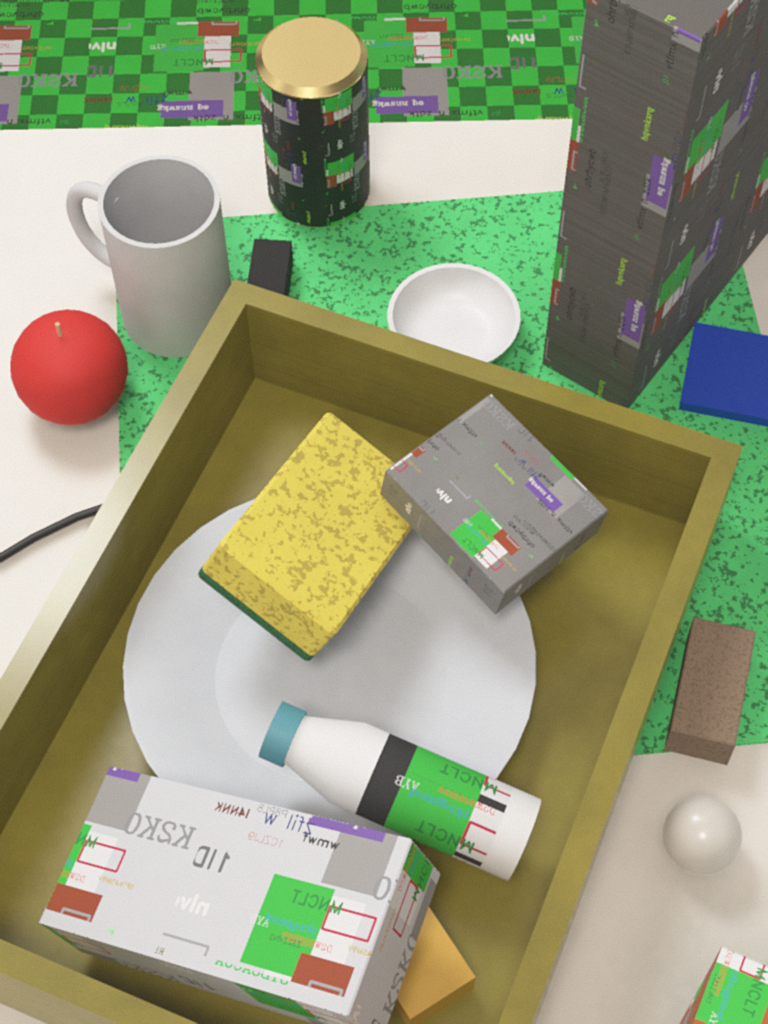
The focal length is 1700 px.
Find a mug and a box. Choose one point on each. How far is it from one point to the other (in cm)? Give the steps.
Mug: pixel (162, 274), depth ~ 96.7 cm
Box: pixel (244, 899), depth ~ 77.1 cm
Difference across the image ~ 31.7 cm
Depth difference = 96.7 - 77.1 = 19.6 cm
Straight-line distance = sqrt(difference across the image**2 + depth difference**2) = sqrt(31.7**2 + 19.6**2) = 37.3 cm
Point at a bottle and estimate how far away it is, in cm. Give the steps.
Position in the image: (405, 788)
Edges: (268, 728), (526, 841)
Span in pixels = sqrt((526 - 268)**2 + (841 - 728)**2) = 282 px
Real span ~ 13.5 cm
Depth = focal length * real span / span in pixels = 1700 * 13.5 / 282 = 81.4 cm
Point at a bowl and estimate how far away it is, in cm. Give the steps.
Position in the image: (457, 310)
Edges: (398, 287), (518, 326)
Span in pixels = sqrt((518 - 398)**2 + (326 - 287)**2) = 126 px
Real span ~ 7.8 cm
Depth = focal length * real span / span in pixels = 1700 * 7.8 / 126 = 105.2 cm
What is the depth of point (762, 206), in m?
1.030
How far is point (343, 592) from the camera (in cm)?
86.3
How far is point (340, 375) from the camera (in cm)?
98.3
